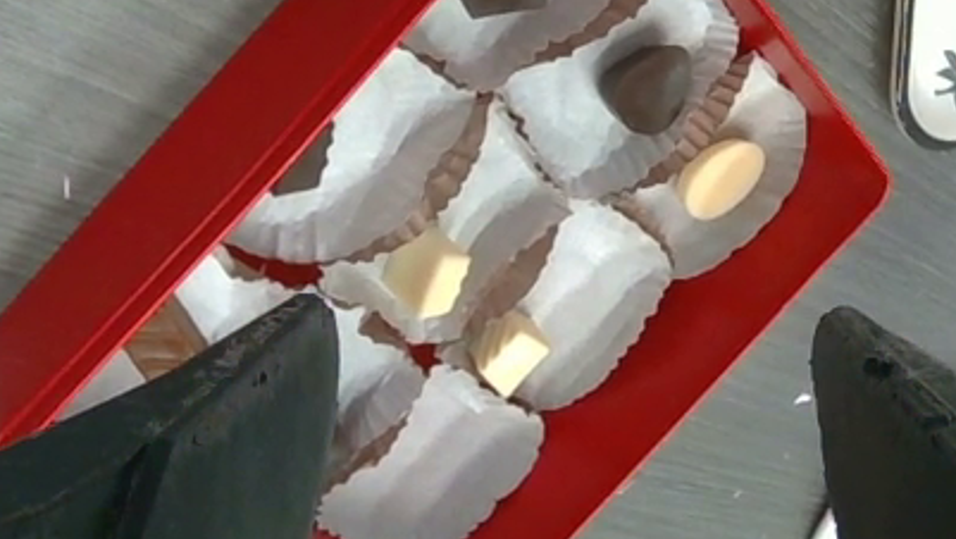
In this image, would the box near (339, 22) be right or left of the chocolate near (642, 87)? left
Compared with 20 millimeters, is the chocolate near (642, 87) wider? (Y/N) Y.
